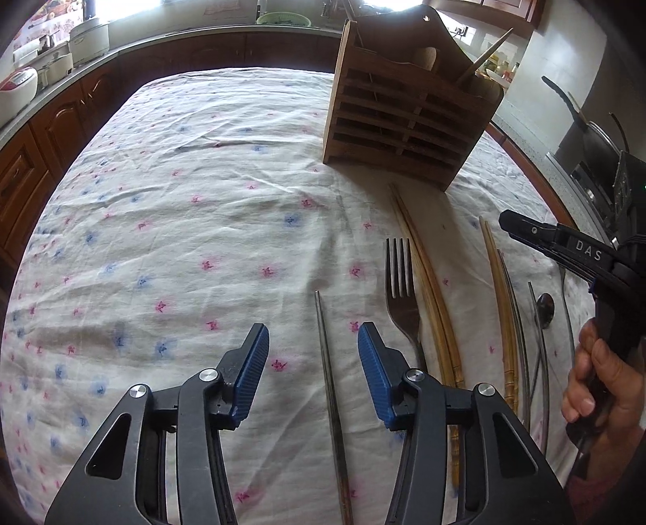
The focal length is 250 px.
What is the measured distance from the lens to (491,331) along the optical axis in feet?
0.50

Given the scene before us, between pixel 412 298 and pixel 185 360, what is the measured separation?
14.6 cm

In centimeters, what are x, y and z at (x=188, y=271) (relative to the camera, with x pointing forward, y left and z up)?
(14.2, 7.6, -0.4)

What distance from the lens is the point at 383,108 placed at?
0.17 meters

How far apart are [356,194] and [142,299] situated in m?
0.18

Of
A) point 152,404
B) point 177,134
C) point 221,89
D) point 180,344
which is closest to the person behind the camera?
point 152,404

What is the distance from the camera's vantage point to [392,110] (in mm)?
170

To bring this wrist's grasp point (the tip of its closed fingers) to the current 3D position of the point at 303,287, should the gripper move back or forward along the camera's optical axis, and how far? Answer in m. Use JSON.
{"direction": "forward", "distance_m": 0.019}

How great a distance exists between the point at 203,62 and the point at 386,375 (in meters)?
1.41

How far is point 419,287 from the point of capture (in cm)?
16.4

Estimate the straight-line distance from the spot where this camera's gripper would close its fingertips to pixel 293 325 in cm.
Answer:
1.1

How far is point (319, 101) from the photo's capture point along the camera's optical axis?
30.5 centimetres

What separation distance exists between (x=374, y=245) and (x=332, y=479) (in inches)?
6.03

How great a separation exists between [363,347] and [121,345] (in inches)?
5.33

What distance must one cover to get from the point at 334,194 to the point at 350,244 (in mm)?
50

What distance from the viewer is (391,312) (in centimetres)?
15.0

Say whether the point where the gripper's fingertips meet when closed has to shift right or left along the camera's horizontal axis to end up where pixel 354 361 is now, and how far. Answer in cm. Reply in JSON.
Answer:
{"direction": "right", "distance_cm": 2.5}

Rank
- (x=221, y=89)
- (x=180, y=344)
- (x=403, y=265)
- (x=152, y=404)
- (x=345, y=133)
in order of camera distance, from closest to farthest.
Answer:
(x=152, y=404) < (x=180, y=344) < (x=403, y=265) < (x=345, y=133) < (x=221, y=89)

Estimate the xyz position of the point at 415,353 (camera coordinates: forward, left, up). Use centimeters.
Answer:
(13.8, -6.4, -5.4)

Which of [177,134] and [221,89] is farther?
[221,89]

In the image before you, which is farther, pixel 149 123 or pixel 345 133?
pixel 149 123

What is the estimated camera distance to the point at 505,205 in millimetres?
255

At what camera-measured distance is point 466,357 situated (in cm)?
14.0

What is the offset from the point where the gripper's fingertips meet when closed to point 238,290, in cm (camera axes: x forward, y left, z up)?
(1.1, 4.2, 2.0)

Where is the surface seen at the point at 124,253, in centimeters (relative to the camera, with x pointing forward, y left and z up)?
(14.0, 13.1, 0.8)

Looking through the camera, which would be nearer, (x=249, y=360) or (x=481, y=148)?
(x=249, y=360)

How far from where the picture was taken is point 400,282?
0.16 metres
